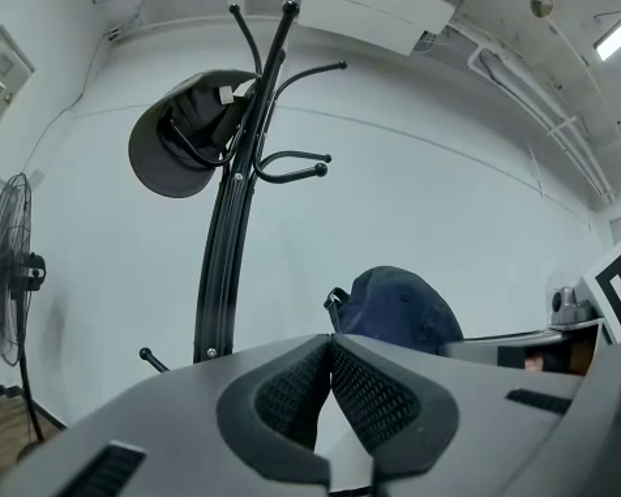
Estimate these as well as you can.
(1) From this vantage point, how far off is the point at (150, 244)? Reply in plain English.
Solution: It's about 80.2 cm away.
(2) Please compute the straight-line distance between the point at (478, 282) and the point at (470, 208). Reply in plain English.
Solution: Close to 52.2 cm.
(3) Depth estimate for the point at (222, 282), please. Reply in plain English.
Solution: Approximately 26.5 cm.
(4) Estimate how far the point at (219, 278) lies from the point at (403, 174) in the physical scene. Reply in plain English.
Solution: Around 116.6 cm.
